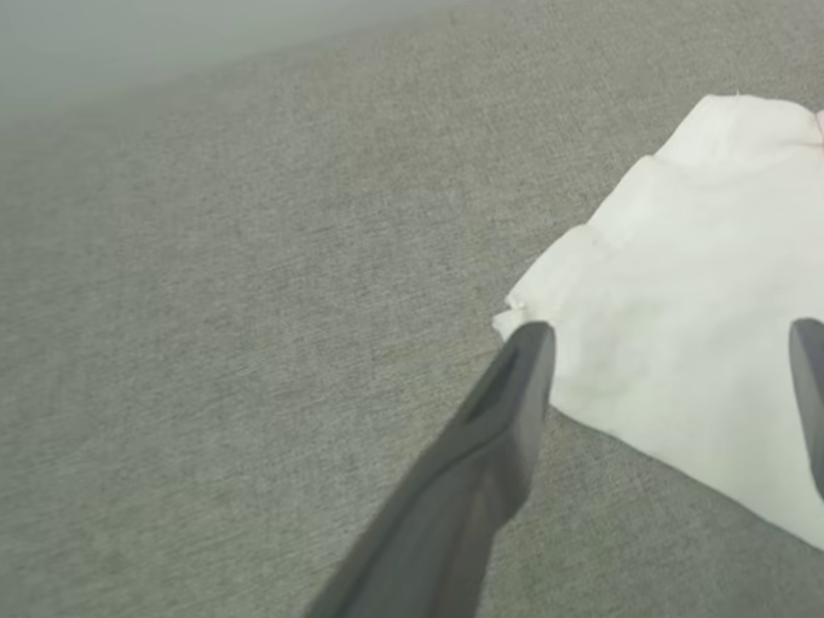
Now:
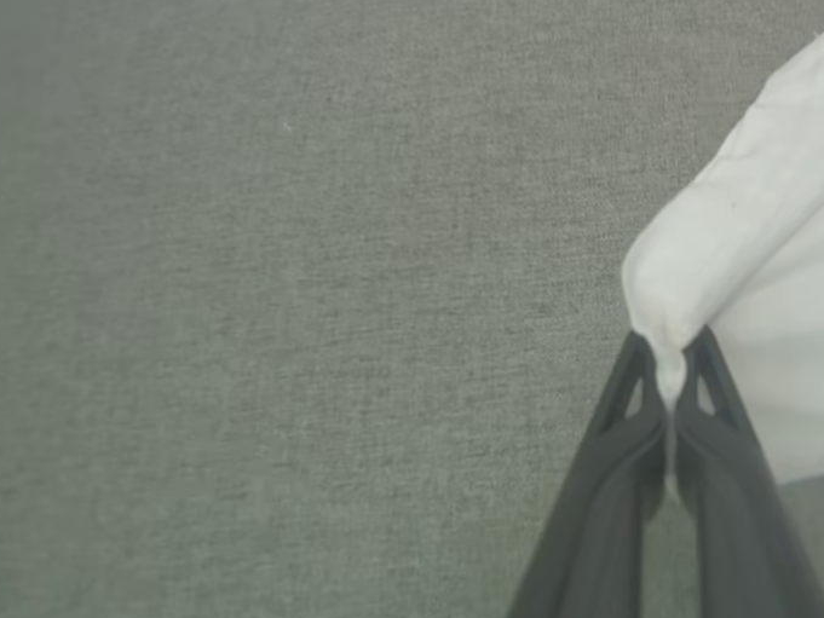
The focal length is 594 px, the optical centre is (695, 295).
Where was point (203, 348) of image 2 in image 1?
out of view
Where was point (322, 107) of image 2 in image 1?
out of view
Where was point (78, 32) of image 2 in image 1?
out of view
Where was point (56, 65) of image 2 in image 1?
out of view
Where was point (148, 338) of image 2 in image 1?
out of view
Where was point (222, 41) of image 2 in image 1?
out of view
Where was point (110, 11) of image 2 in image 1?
out of view
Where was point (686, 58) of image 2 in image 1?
out of view
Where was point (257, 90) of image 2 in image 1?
out of view
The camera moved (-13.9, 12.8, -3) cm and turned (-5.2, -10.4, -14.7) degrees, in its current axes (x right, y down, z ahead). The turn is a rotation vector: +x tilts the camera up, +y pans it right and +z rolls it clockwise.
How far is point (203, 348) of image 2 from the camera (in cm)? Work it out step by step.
Match in image 1: out of view, so can't triangulate
Estimated depth ≈ 15.8 cm
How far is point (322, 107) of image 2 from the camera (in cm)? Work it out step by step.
Match in image 1: out of view, so can't triangulate
Estimated depth ≈ 19.0 cm
